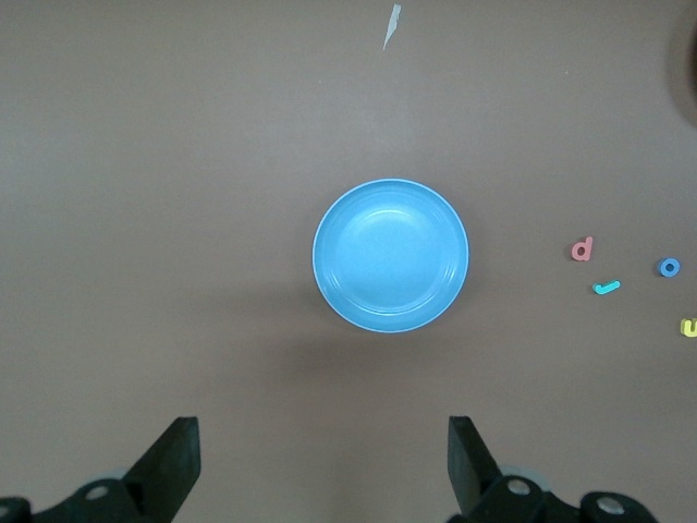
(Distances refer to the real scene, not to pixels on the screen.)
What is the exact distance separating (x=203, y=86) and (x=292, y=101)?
0.371 feet

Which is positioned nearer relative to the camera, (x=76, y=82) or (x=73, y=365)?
(x=76, y=82)

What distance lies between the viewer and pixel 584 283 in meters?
0.563

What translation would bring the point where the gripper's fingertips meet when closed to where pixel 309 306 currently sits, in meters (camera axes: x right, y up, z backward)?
(-0.046, 0.008, -0.404)

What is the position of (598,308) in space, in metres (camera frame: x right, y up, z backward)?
(0.334, -0.058, -0.569)

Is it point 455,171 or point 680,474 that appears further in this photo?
point 680,474

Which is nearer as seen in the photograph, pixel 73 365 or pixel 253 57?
pixel 253 57

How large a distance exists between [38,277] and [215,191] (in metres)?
0.270

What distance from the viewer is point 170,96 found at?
0.526 metres

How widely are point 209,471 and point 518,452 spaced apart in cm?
44.6

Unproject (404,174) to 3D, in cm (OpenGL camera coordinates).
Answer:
(6.8, 11.7, -54.2)

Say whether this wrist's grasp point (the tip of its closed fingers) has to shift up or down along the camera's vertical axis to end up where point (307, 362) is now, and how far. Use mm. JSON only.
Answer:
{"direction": "down", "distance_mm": 69}

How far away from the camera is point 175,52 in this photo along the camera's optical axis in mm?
517

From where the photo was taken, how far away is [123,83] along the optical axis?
0.523m

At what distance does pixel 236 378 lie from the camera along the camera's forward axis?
583 millimetres

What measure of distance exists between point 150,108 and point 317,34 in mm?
228

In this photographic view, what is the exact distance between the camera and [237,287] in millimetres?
564

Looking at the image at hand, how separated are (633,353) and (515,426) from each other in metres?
0.190

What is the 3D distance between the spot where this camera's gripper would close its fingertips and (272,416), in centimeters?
46.4

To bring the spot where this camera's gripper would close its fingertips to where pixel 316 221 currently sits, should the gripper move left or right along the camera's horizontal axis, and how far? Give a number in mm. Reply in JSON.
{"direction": "left", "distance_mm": 36}

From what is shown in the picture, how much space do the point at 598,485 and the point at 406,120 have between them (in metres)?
0.585

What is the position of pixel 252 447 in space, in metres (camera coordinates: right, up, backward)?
(-0.142, -0.258, -0.599)

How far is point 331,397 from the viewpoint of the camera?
0.587m

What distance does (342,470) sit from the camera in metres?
0.604

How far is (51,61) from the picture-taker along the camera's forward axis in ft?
1.705
